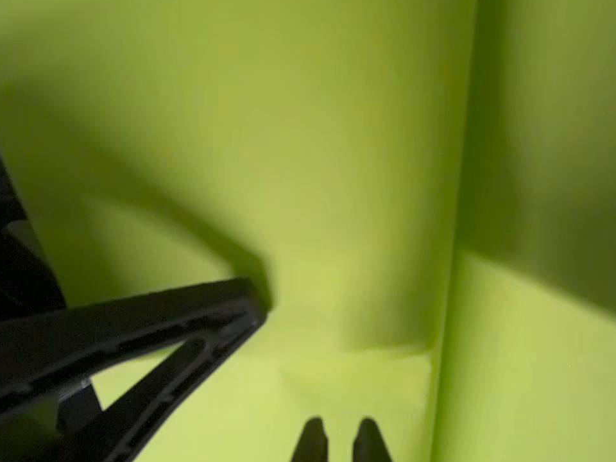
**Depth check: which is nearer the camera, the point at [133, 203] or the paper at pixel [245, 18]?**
paper at pixel [245, 18]

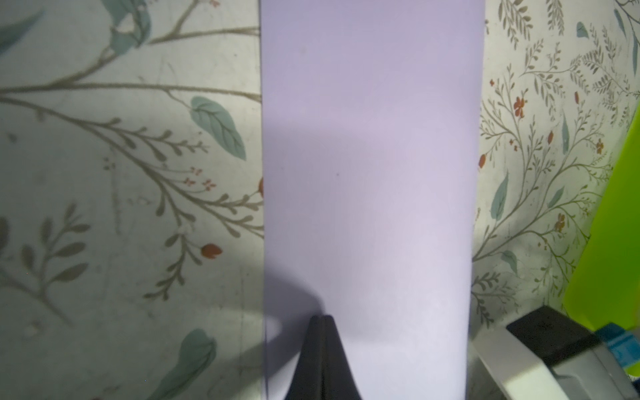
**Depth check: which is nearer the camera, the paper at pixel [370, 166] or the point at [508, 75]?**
paper at pixel [370, 166]

